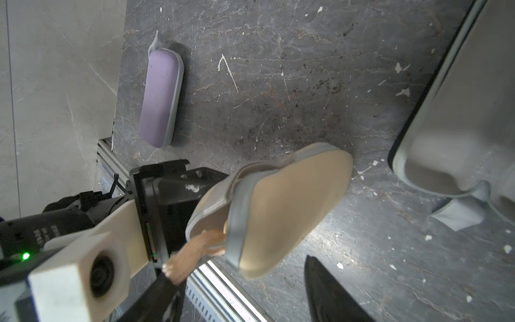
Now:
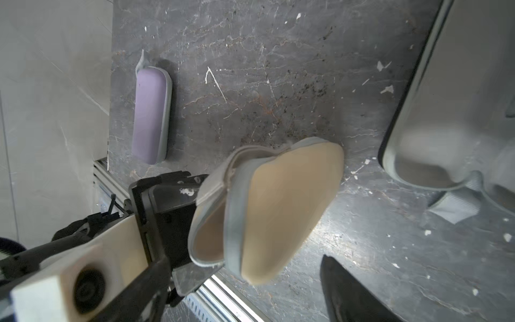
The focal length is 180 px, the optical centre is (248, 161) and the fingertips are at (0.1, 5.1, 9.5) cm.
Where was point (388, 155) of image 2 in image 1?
[398, 158]
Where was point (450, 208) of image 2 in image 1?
[454, 215]
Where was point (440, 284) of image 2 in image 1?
[434, 288]
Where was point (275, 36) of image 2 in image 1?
[294, 28]
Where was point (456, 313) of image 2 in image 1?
[448, 318]
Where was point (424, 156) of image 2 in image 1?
[434, 161]
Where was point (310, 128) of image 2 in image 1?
[321, 125]
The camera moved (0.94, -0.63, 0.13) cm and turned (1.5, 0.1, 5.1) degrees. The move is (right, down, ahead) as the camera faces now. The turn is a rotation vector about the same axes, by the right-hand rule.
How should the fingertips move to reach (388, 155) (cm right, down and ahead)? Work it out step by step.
Match in image 1: (398, 158)
Lens distortion: small
With the camera's turn undone = (398, 158) rotated by (-1.5, -0.1, -5.1) degrees = (397, 149)
Parallax in x = 397 − 388 = 9 px, too small to triangulate
Depth ≈ 15.5 cm
Right of the camera = (x − centre x) × depth ÷ focal length = (388 − 248) × 15.5 ÷ 180 = 12.1 cm
Down from the camera = (y − centre y) × depth ÷ focal length = (155 − 161) × 15.5 ÷ 180 = -0.5 cm
From the fingertips = (right, down, depth) − fingertips = (12.1, -0.5, 15.5) − (0.1, 5.1, 9.5) = (12.0, -5.6, 6.0) cm
Between the fingers? no
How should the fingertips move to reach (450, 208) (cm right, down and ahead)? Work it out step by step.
Match in image 1: (454, 215)
Lens distortion: small
With the camera's turn undone = (454, 215) rotated by (-1.5, -0.1, -5.1) degrees = (459, 201)
Parallax in x = 459 − 450 = 9 px, too small to triangulate
Depth ≈ 17.3 cm
Right of the camera ≈ 19.5 cm
Down from the camera ≈ 4.2 cm
From the fingertips = (right, down, depth) − fingertips = (19.5, 4.2, 17.3) − (0.1, 5.1, 9.5) = (19.4, -0.9, 7.8) cm
Between the fingers? no
